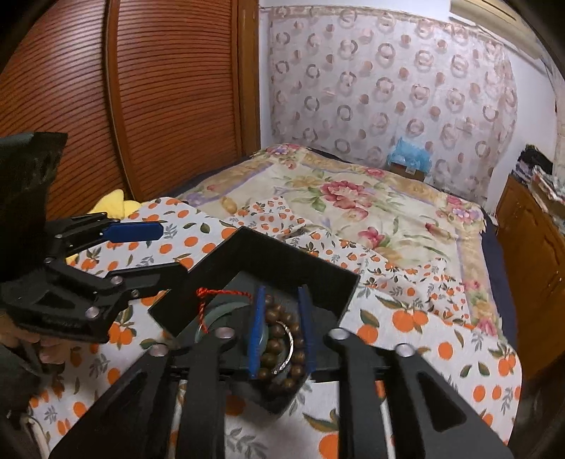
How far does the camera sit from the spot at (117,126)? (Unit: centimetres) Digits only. 56.1
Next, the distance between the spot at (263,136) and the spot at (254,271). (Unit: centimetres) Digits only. 216.4
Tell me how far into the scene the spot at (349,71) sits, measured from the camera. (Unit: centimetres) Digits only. 137.5
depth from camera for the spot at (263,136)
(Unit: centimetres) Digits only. 210.0
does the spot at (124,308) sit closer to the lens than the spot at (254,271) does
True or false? True.
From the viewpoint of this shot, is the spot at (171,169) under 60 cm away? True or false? False.
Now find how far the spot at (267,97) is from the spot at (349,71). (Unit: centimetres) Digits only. 87.3
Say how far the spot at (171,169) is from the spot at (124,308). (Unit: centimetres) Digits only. 96.8
